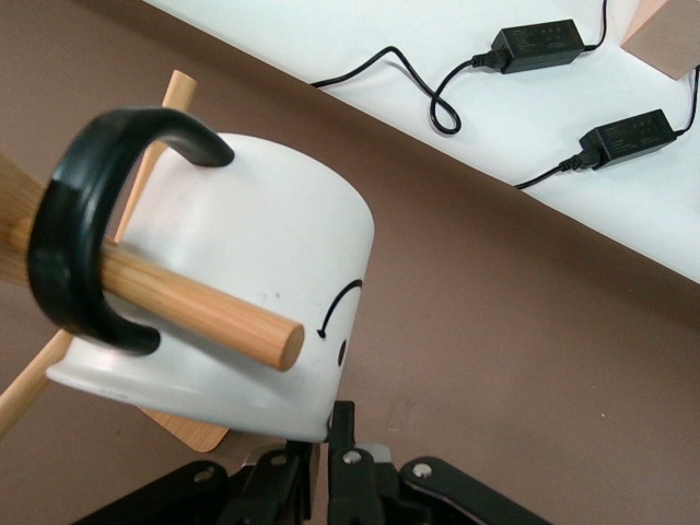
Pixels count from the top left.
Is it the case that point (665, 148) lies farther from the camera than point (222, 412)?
Yes.

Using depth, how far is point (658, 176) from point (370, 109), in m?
0.381 meters.

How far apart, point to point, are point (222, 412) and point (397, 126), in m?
0.443 meters.

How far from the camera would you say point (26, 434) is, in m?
0.351 meters.

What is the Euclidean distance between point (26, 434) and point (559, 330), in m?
0.511 meters.

